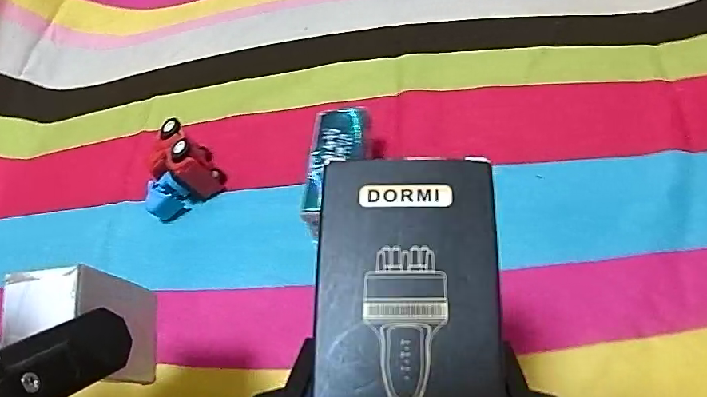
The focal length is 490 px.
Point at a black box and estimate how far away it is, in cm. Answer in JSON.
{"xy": [407, 380], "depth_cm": 9.0}
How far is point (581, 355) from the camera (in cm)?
19.5
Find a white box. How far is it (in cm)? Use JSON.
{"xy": [39, 300], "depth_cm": 11.8}
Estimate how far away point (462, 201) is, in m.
0.103
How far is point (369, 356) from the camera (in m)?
0.092
